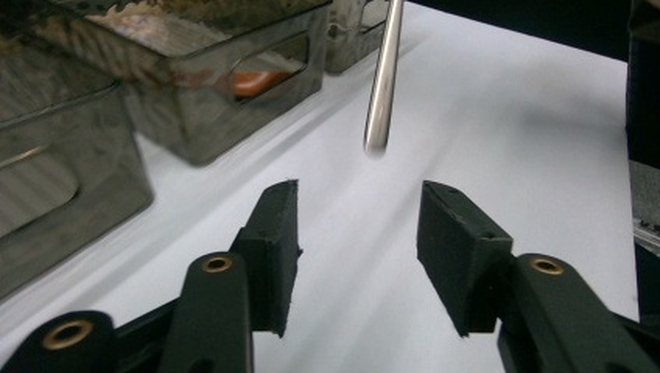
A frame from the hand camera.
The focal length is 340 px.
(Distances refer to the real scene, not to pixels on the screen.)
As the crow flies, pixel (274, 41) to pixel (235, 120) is 2.3 in.
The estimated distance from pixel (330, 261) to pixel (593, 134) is 11.4 in.
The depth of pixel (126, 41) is 7.2 in.
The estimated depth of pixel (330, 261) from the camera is 7.4 in.
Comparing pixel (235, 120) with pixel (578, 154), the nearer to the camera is pixel (235, 120).
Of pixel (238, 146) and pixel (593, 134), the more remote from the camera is pixel (593, 134).
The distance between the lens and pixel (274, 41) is 8.9 in.
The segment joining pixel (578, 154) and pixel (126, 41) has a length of 13.5 in.
